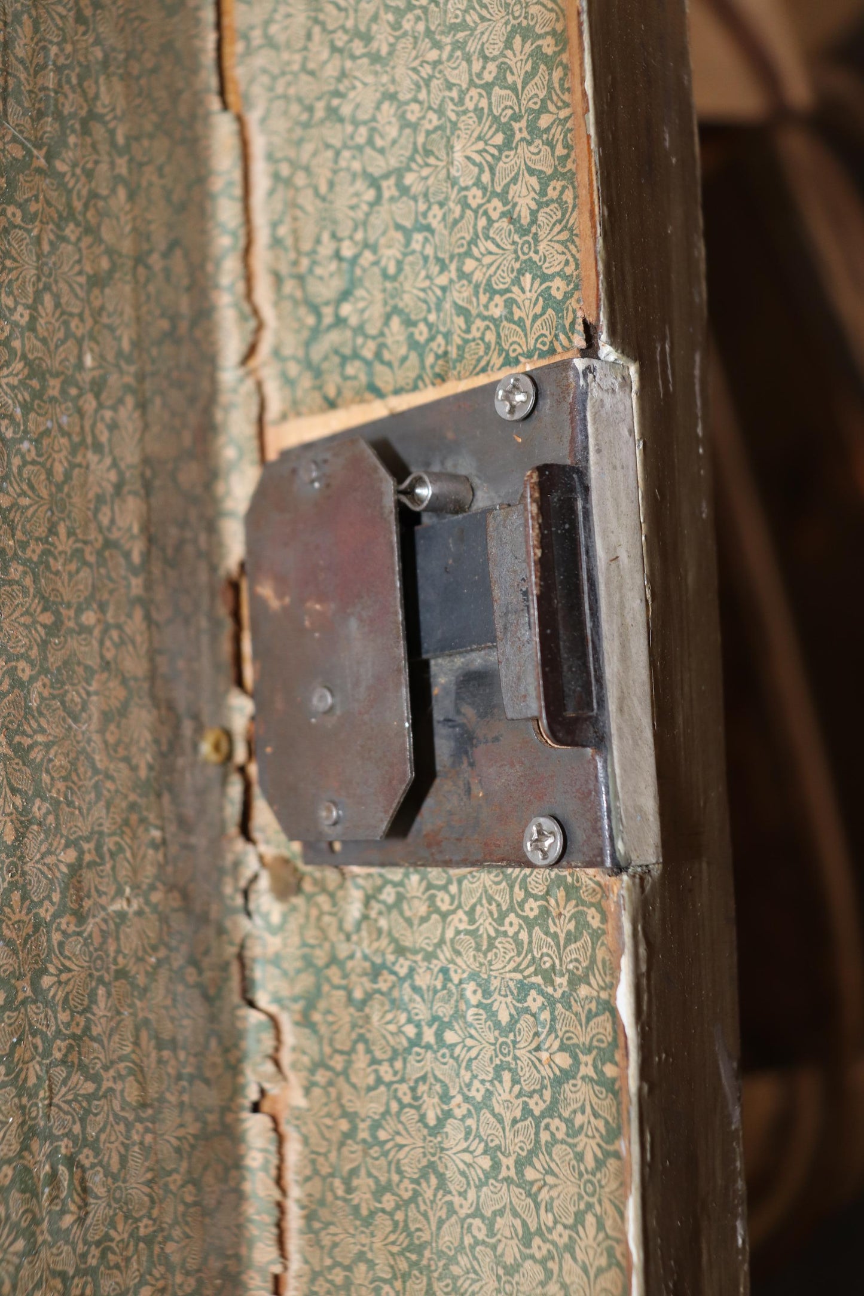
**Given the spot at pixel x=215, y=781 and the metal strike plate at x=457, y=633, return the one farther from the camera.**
spot at pixel x=215, y=781

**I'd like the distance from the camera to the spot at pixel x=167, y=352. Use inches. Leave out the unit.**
10.8

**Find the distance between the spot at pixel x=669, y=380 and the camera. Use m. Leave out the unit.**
0.238

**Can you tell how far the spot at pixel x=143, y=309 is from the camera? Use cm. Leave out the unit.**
27.3

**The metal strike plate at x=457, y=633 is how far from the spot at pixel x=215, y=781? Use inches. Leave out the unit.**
2.3

